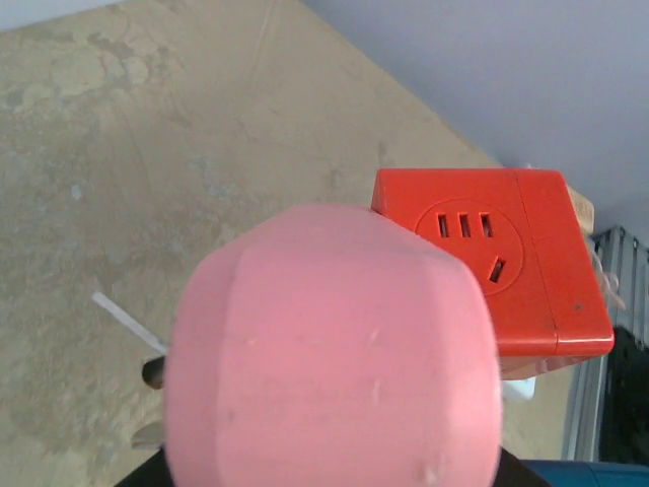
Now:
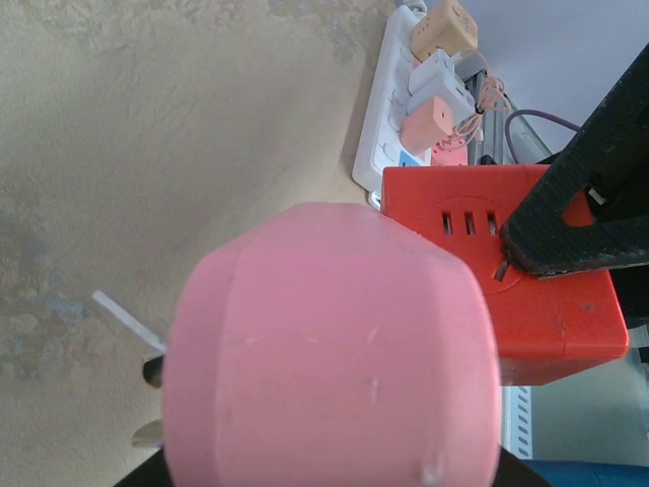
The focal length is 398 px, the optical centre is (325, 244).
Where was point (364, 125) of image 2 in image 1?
hidden
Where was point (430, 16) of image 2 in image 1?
hidden
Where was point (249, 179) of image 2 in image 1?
hidden
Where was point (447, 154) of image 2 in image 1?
hidden
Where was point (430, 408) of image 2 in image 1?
moved
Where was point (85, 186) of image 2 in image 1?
hidden
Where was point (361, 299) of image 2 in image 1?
moved
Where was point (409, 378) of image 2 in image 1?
moved
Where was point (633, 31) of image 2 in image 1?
out of view
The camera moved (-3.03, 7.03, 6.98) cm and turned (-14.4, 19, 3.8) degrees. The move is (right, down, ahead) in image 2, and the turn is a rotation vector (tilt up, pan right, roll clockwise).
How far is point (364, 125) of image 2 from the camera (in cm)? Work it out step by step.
In image 1: hidden, so can't triangulate
Depth by eye ≈ 40.5 cm
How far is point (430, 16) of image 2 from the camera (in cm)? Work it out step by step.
In image 1: hidden, so can't triangulate
Depth by eye ≈ 47.3 cm
